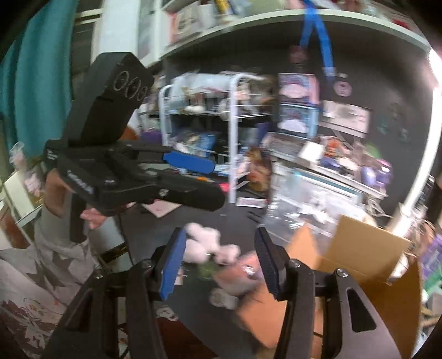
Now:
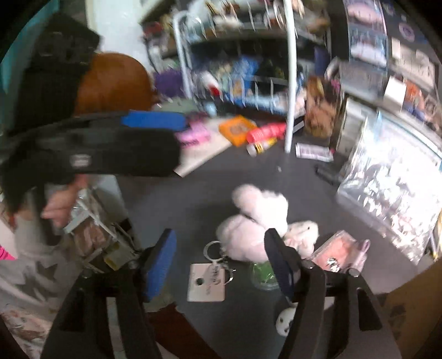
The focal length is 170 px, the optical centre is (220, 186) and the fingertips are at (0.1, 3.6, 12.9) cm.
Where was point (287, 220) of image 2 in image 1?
[220, 244]
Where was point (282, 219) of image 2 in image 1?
[215, 243]
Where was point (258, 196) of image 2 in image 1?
[200, 229]
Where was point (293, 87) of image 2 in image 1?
[233, 159]
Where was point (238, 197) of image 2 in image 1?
[188, 229]
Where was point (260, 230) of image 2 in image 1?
[200, 246]
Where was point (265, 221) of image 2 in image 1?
[204, 243]
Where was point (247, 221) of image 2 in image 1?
[193, 242]
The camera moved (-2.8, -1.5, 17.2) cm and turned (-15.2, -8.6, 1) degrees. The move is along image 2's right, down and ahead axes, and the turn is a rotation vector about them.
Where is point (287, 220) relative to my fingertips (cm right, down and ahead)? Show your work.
Match in image 1: (220, 244)
Lens distortion: too large to triangulate
Depth by eye ≈ 22.0 cm
Right of the camera ≈ 9.4 cm
Down from the camera ≈ 4.8 cm
From the fingertips = (right, down, depth) - fingertips = (9.4, 4.8, 22.0) - (0.1, 3.6, 12.9) = (9.3, 1.2, 9.1) cm
Between the fingers? no
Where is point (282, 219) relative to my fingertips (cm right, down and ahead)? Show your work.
Match in image 1: (215, 243)
Lens distortion: too large to triangulate
Depth by eye ≈ 17.7 cm
Right of the camera ≈ 6.8 cm
Down from the camera ≈ 3.7 cm
From the fingertips = (right, down, depth) - fingertips = (6.8, 3.7, 17.7) - (0.1, 3.6, 12.9) = (6.7, 0.1, 4.8) cm
Between the fingers? no
